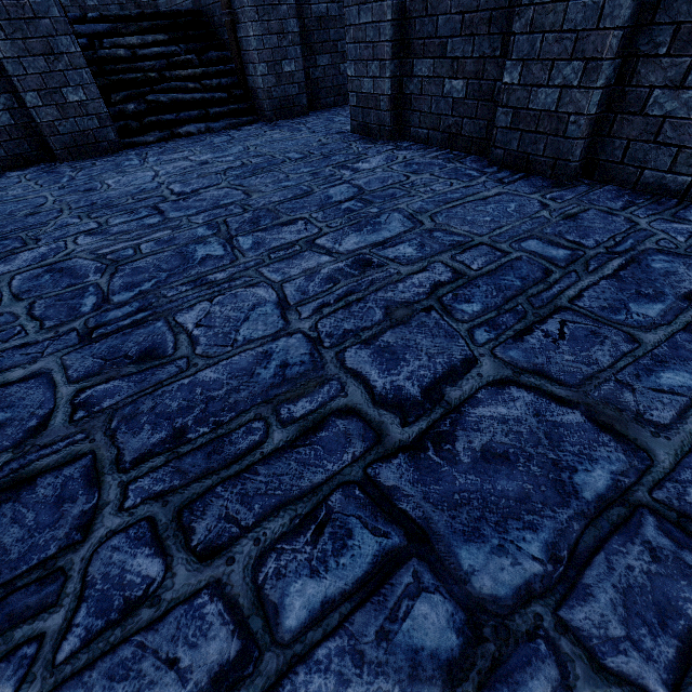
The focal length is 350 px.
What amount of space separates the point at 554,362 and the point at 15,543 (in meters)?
2.30

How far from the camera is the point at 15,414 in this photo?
167 cm

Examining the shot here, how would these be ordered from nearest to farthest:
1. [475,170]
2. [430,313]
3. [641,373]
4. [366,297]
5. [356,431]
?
1. [356,431]
2. [641,373]
3. [430,313]
4. [366,297]
5. [475,170]

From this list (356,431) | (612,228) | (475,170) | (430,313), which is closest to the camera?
(356,431)

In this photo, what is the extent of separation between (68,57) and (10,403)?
6122 mm

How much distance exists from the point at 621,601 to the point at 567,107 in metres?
3.80

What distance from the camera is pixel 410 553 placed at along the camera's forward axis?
1.11 meters

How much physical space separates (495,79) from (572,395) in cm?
384

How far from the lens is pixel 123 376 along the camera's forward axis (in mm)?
1810

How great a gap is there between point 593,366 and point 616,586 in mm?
951

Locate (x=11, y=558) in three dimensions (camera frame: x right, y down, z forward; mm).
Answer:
(-1146, 727, 1185)

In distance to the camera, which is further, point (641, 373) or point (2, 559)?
point (641, 373)

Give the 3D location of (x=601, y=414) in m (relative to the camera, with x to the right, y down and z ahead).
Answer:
(1.06, 0.29, 1.44)

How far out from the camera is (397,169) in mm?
4109

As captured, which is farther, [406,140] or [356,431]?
[406,140]

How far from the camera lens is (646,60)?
8.99 ft

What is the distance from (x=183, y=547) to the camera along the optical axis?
1.17 meters

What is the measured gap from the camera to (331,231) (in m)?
2.95

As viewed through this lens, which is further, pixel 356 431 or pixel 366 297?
pixel 366 297

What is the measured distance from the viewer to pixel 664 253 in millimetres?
2318

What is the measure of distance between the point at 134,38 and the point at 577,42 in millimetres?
8290

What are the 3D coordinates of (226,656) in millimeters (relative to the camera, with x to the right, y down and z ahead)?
(-330, 858, 955)

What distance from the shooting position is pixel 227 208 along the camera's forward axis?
3549 millimetres
